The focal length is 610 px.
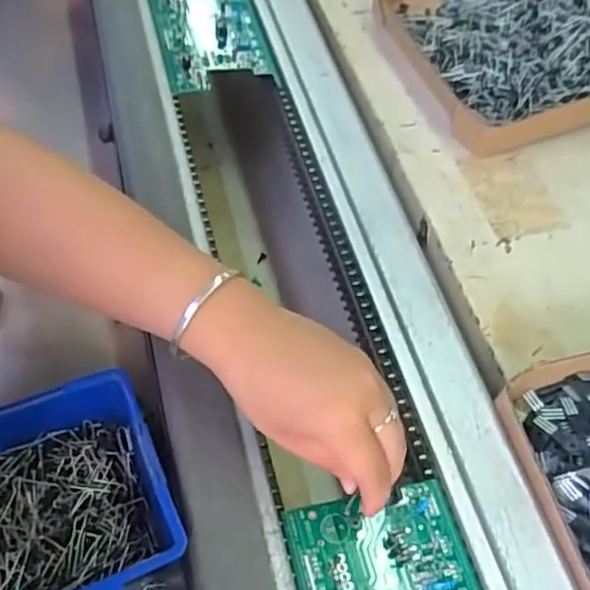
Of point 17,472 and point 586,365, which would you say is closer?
point 17,472

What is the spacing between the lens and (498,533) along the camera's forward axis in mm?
328

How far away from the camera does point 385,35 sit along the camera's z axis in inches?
24.90

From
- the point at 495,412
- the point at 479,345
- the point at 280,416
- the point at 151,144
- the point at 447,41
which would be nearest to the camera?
the point at 280,416

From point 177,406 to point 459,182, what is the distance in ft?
1.002

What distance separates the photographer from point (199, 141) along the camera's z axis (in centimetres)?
66.5

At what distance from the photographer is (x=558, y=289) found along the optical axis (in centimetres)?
45.7

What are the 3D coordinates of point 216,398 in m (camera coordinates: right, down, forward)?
(-0.046, 0.061, 0.347)

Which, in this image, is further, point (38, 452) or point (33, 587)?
point (38, 452)

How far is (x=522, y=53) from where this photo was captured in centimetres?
56.1

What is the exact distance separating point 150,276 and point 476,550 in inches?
9.06

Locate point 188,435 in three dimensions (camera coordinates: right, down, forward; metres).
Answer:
(-0.061, 0.081, 0.339)

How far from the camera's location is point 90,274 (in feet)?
1.107

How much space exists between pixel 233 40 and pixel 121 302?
352 mm

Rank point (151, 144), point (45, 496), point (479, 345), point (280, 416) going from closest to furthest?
point (280, 416), point (45, 496), point (479, 345), point (151, 144)

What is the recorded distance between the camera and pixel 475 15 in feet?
1.990

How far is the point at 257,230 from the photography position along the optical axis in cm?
64.8

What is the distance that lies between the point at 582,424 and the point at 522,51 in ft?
1.132

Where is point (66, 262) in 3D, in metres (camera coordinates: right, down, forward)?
(-0.128, -0.017, 0.340)

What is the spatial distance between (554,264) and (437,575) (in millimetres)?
254

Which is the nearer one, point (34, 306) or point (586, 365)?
point (586, 365)

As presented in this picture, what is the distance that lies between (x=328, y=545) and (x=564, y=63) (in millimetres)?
457

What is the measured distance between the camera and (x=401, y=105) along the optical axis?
0.572m
